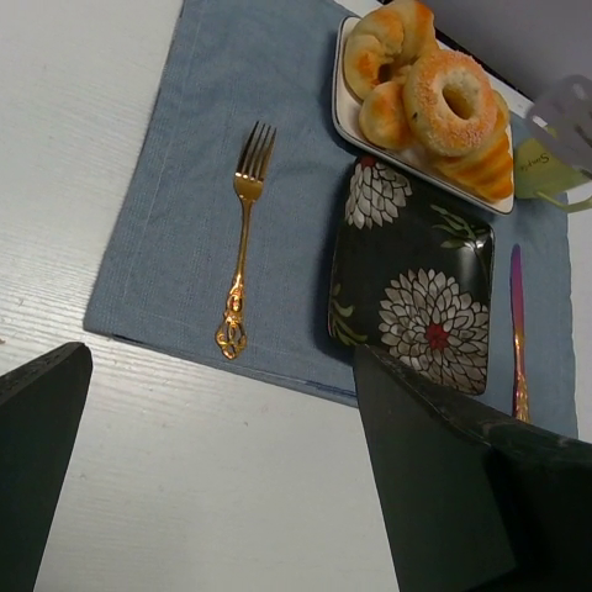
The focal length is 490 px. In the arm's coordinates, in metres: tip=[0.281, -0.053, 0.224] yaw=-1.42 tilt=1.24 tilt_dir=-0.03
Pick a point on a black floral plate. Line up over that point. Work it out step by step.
Black floral plate: pixel (410, 292)
Going straight down, the gripper lands at: (88, 408)
Gap right in the image ≈ 0.289 m
Gap up in the image ≈ 0.122 m
Image right, in the arm's axes = (cos(yaw), sin(yaw)) = (cos(-1.42), sin(-1.42)) = (0.150, -0.989)
Image up, in the arm's axes = (-sin(yaw), cos(yaw)) = (0.989, 0.150)
Move = gap right * image right + gap up * image up = 0.289 * (0.150, -0.989) + 0.122 * (0.989, 0.150) = (0.164, -0.268) m
Target = tip + move = (0.281, -0.053) + (0.164, -0.268) = (0.445, -0.321) m
Distance to move = sqrt(0.164^2 + (-0.268)^2) = 0.314 m
Lined up already (within 0.02 m)? 0.314 >= 0.02, so no
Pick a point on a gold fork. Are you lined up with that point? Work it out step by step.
Gold fork: pixel (255, 153)
Going straight down, the gripper lands at: (88, 408)
Gap right in the image ≈ 0.117 m
Gap up in the image ≈ 0.223 m
Image right, in the arm's axes = (cos(yaw), sin(yaw)) = (cos(-1.42), sin(-1.42)) = (0.150, -0.989)
Image up, in the arm's axes = (-sin(yaw), cos(yaw)) = (0.989, 0.150)
Move = gap right * image right + gap up * image up = 0.117 * (0.150, -0.989) + 0.223 * (0.989, 0.150) = (0.238, -0.082) m
Target = tip + move = (0.281, -0.053) + (0.238, -0.082) = (0.519, -0.135) m
Distance to move = sqrt(0.238^2 + (-0.082)^2) = 0.252 m
Lined up (within 0.02 m)? 0.252 >= 0.02, so no
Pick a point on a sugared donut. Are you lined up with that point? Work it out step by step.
Sugared donut: pixel (448, 93)
Going straight down, the gripper lands at: (88, 408)
Gap right in the image ≈ 0.273 m
Gap up in the image ≈ 0.287 m
Image right, in the arm's axes = (cos(yaw), sin(yaw)) = (cos(-1.42), sin(-1.42)) = (0.150, -0.989)
Image up, in the arm's axes = (-sin(yaw), cos(yaw)) = (0.989, 0.150)
Move = gap right * image right + gap up * image up = 0.273 * (0.150, -0.989) + 0.287 * (0.989, 0.150) = (0.325, -0.227) m
Target = tip + move = (0.281, -0.053) + (0.325, -0.227) = (0.606, -0.280) m
Distance to move = sqrt(0.325^2 + (-0.227)^2) = 0.396 m
Lined up (within 0.02 m)? 0.396 >= 0.02, so no
